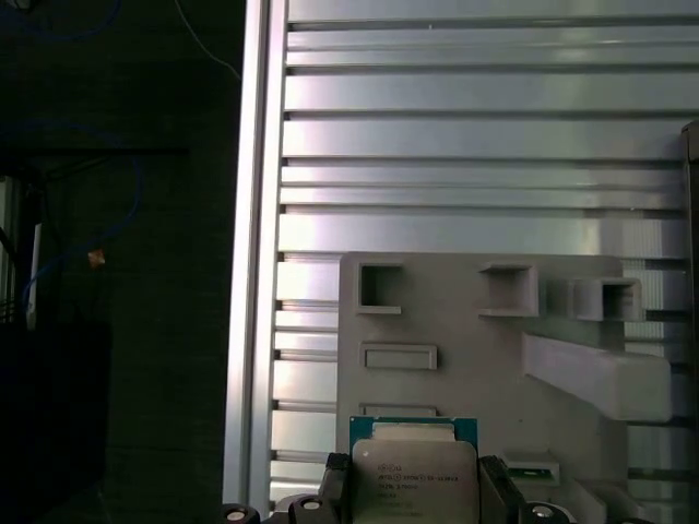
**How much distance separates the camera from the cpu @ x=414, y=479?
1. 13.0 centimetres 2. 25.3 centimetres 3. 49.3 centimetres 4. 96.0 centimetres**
1.

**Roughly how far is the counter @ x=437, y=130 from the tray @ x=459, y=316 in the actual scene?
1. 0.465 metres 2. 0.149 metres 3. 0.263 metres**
2.

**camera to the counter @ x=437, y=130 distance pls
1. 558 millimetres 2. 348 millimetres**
2.

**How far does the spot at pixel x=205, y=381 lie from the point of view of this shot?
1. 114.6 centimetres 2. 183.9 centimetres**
1.

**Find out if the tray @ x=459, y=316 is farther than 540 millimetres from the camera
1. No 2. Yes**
1.

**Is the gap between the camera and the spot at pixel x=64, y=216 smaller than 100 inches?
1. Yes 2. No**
1.

